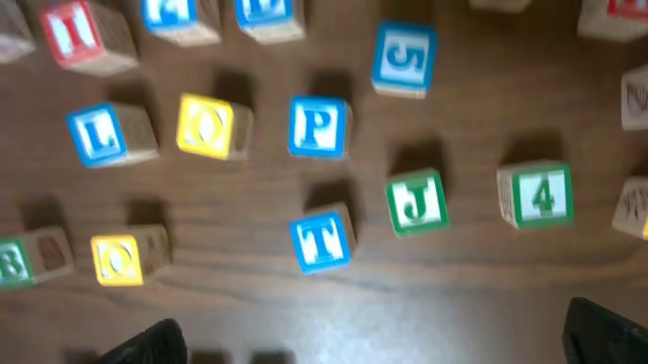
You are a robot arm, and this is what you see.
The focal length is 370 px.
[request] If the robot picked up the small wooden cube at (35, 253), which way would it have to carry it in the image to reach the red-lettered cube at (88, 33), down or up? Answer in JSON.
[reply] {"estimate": "up"}
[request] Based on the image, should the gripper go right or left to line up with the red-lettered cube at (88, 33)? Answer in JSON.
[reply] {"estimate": "left"}
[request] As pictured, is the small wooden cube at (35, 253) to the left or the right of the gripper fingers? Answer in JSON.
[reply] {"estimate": "left"}
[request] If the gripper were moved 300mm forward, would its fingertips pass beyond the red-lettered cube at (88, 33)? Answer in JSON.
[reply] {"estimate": true}
